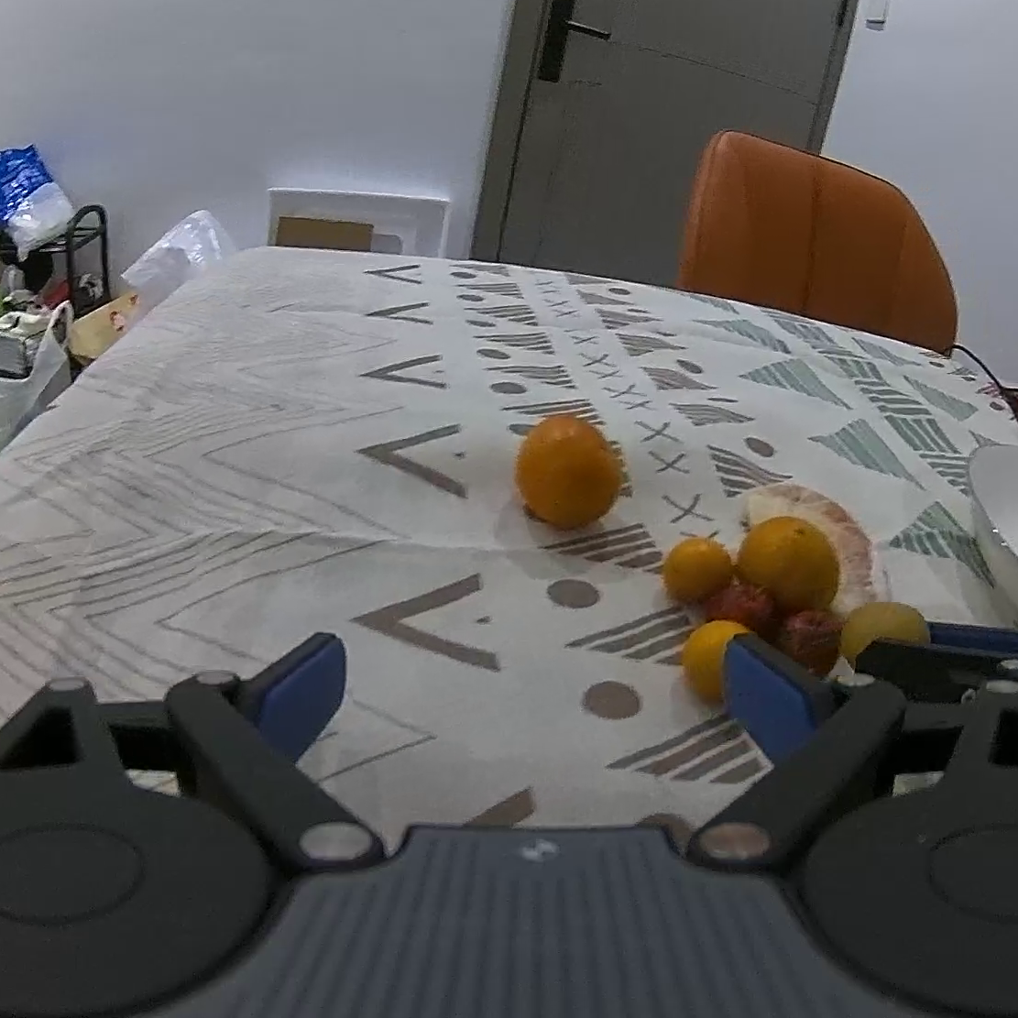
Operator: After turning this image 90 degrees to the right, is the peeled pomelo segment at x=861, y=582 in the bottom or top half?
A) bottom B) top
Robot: A)
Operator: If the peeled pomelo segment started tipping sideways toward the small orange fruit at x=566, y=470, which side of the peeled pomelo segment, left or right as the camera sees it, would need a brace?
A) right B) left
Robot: B)
